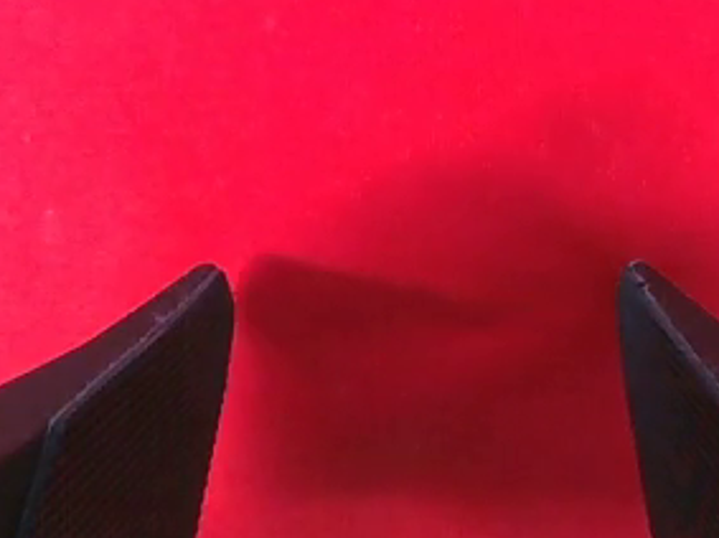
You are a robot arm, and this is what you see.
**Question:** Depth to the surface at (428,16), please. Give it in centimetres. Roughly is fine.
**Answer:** 16 cm.

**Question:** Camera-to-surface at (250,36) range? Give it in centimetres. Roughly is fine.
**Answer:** 17 cm.

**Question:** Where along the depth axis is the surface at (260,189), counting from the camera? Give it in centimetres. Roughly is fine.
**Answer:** 17 cm.

